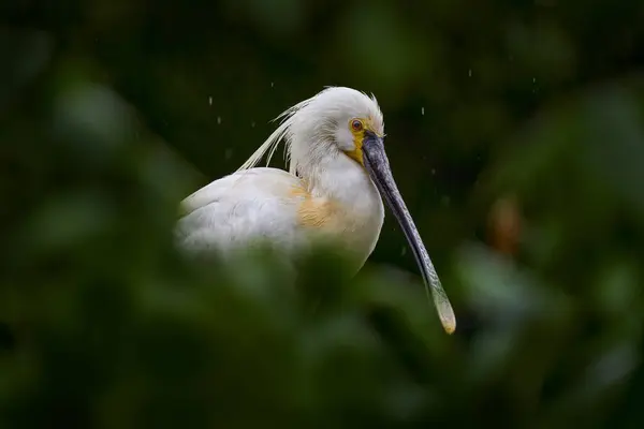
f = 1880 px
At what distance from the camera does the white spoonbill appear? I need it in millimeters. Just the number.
1741
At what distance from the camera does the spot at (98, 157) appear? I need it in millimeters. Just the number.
793
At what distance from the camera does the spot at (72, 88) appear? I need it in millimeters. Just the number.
798
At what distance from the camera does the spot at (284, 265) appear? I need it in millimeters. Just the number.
801
